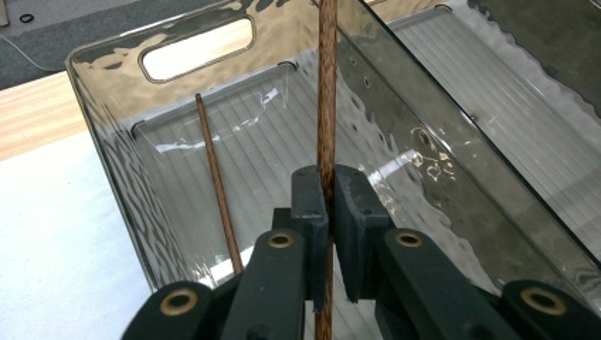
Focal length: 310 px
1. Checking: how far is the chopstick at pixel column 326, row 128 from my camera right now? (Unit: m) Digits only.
0.088
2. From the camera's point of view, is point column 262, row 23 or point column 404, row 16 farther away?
point column 404, row 16
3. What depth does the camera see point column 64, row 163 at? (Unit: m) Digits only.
0.231
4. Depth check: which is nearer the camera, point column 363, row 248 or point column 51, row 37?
point column 363, row 248
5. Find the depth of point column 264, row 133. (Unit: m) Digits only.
0.246
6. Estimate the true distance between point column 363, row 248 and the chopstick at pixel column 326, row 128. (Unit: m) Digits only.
0.035
